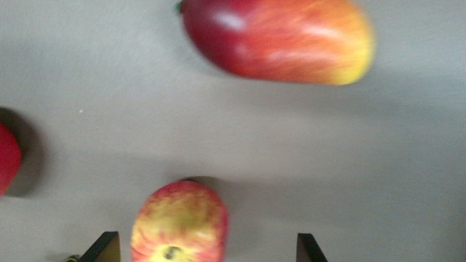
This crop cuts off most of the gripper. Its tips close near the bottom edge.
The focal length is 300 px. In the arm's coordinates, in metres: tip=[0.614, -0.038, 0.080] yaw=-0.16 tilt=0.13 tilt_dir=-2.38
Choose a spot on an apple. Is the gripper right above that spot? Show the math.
Apple: pixel (179, 237)
Going straight down, the gripper lands at: (216, 216)
Error right in the image ≈ -0.022 m
Error up in the image ≈ -0.008 m
Image right, in the arm's axes = (cos(yaw), sin(yaw)) = (cos(-0.16), sin(-0.16)) = (0.987, -0.159)
Image up, in the arm's axes = (-sin(yaw), cos(yaw)) = (0.159, 0.987)
Move = error right × image right + error up × image up = -0.022 × (0.987, -0.159) + (-0.008) × (0.159, 0.987) = (-0.023, -0.004) m
New position = tip + move = (0.614, -0.038) + (-0.023, -0.004) = (0.591, -0.042) m
Length of the move = √((-0.023)² + (-0.004)²) = 0.023 m
Lined up (within 0.02 m)? 0.023 ≥ 0.02, so no
